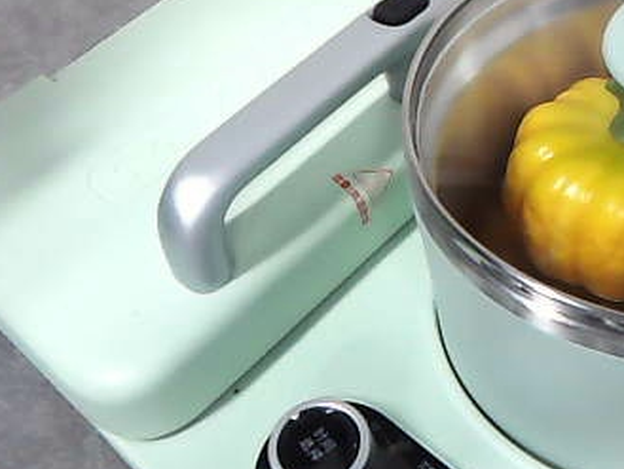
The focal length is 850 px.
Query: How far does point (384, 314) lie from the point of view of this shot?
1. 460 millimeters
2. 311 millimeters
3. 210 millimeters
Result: 2
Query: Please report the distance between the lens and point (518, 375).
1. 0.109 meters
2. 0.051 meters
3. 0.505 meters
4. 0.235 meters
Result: 4
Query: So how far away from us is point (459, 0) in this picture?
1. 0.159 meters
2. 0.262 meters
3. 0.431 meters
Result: 2
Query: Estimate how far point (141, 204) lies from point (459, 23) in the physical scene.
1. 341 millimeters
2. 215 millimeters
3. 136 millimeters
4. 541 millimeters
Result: 3
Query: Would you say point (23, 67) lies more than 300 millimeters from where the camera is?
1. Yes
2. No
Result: 1
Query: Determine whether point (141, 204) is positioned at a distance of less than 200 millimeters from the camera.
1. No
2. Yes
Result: 1
